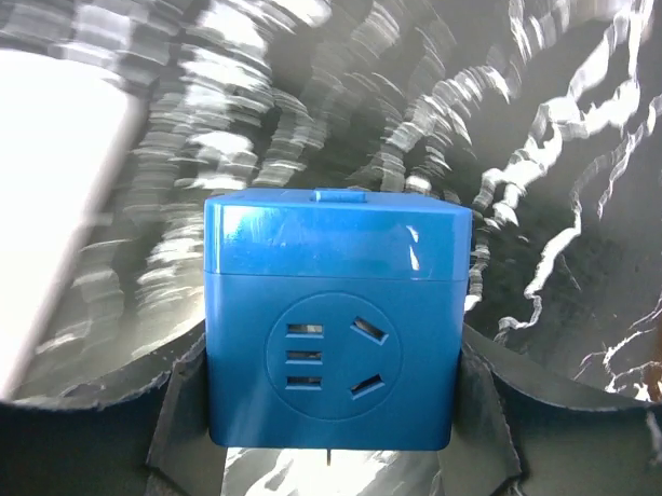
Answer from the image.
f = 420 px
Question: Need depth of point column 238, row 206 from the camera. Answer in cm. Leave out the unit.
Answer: 8.9

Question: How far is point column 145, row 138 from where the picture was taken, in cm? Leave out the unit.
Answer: 32.7

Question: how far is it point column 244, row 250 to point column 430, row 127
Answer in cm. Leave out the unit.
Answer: 23.3

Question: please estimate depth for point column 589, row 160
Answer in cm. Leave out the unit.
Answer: 27.0

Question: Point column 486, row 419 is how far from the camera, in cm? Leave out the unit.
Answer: 8.0

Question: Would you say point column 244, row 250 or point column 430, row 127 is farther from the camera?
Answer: point column 430, row 127

